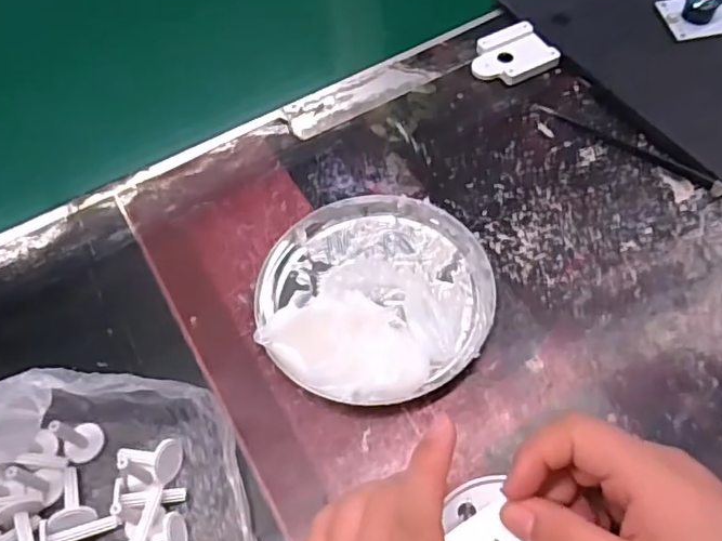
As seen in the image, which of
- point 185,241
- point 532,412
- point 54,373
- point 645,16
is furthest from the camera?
point 645,16

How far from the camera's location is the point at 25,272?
38.5 cm

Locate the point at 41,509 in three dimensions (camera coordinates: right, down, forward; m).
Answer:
(-0.155, 0.116, 0.301)

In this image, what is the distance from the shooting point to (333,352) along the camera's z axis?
0.314m

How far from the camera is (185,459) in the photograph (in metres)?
0.310

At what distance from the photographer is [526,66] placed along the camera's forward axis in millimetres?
431

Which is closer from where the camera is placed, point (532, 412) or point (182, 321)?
point (532, 412)

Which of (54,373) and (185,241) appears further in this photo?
(185,241)

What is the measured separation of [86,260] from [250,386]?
0.463 feet

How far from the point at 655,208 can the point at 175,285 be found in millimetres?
286

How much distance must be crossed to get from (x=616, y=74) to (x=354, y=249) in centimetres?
21.9

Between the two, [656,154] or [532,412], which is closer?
[532,412]

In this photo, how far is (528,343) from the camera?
0.329 m

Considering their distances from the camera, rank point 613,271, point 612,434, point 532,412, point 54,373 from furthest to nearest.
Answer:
point 613,271, point 532,412, point 54,373, point 612,434

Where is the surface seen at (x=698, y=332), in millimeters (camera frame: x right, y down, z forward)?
(177, 33, 321)

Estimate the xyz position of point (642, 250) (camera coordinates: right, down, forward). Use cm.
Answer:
(16.1, -1.1, 35.2)

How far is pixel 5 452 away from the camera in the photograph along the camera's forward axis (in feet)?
0.894

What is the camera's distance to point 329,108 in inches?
17.25

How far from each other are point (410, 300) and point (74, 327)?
196 millimetres

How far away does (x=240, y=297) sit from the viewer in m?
0.360

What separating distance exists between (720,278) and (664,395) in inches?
3.19

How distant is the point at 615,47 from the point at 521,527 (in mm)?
349

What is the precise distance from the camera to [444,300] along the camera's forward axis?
0.346 m
